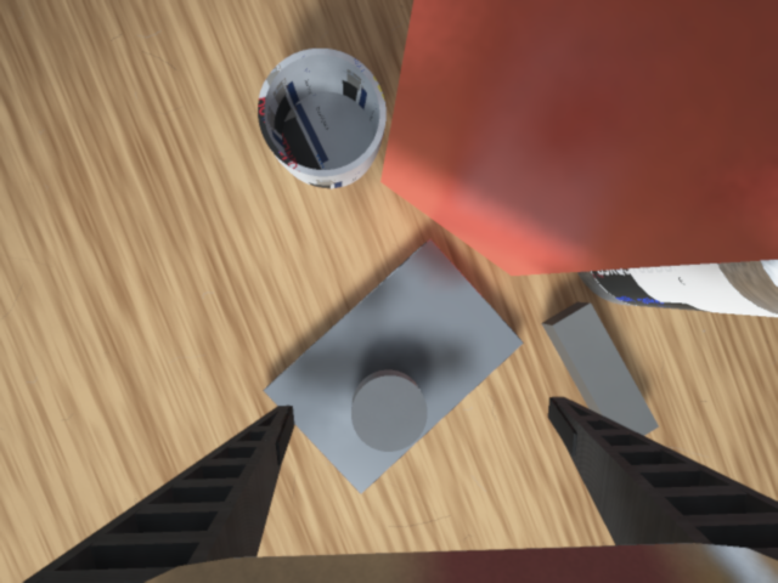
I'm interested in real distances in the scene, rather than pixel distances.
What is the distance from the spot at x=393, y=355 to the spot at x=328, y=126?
12.4 cm

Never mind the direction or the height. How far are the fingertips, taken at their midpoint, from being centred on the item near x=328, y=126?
12.8 cm

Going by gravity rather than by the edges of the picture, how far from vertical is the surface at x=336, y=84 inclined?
6°

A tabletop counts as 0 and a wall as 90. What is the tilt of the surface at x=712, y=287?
90°

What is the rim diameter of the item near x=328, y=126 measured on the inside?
5.1 cm

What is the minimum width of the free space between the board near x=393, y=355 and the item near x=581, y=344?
1.6 cm

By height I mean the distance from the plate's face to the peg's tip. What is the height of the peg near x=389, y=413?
1.5 cm

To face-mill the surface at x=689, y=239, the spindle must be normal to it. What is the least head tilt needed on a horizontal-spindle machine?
0°

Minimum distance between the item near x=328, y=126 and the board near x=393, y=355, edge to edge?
4.7 cm

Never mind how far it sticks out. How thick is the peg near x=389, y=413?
3.7 cm

